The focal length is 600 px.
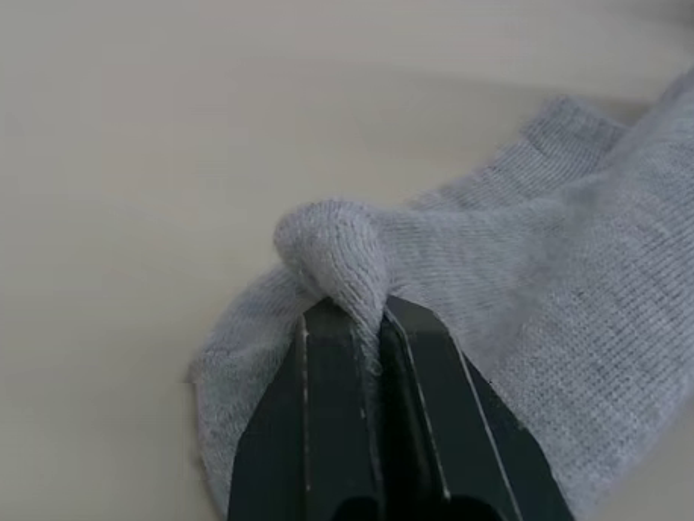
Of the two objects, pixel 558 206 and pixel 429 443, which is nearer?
pixel 429 443

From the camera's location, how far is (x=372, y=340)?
7.9cm

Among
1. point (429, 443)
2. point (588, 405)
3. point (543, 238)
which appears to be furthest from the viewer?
point (543, 238)

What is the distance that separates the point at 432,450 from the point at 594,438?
0.034 metres

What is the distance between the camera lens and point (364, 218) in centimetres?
9.3

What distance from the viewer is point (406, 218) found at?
11.9cm

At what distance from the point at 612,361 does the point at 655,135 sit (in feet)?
0.218

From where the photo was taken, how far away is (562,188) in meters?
0.144

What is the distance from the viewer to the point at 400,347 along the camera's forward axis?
74 millimetres

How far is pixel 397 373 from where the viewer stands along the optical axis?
0.235ft

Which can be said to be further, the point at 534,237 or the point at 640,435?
the point at 534,237

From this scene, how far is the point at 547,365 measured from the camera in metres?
0.090

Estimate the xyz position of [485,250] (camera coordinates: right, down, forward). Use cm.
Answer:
(2.7, -0.2, 12.0)

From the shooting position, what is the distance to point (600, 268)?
10.3 cm

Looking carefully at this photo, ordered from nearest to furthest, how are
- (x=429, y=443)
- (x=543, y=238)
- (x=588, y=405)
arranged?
(x=429, y=443) → (x=588, y=405) → (x=543, y=238)

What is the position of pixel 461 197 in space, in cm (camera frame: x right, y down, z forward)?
(2.8, -1.6, 15.0)

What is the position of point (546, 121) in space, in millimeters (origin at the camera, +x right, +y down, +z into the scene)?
(57, -40, 178)

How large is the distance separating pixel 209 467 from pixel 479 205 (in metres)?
0.089

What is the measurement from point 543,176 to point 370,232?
8.6 centimetres

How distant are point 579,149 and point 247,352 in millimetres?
116

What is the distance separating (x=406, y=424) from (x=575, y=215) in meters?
0.079

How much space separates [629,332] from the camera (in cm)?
9.2

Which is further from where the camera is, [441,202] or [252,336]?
[441,202]
